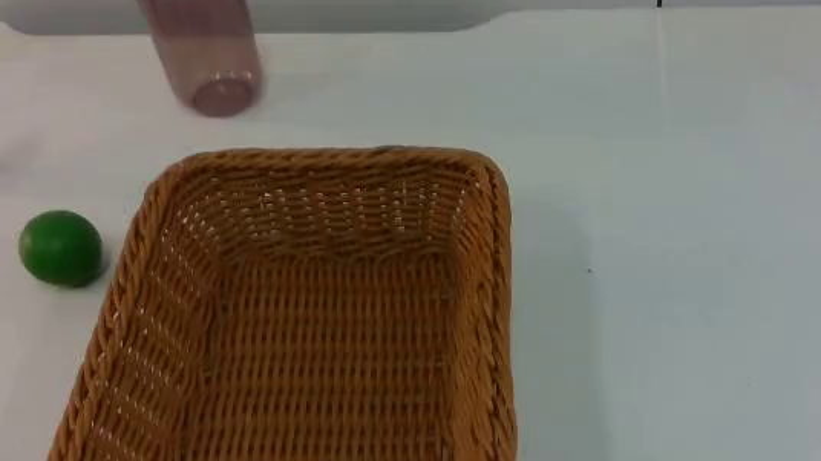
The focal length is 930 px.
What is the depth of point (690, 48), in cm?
69.6
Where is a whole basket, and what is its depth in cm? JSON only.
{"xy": [293, 405], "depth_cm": 48.4}
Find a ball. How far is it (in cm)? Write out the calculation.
Pixel: (62, 250)
Opposite edges: (61, 210), (61, 287)
Size in pixels = 287 - 210 = 77 px
Physical size: about 4.4 cm
Depth = focal length * physical size / size in pixels = 930 * 4.4 / 77 = 53.1 cm
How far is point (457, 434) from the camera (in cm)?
45.0
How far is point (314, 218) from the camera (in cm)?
54.2
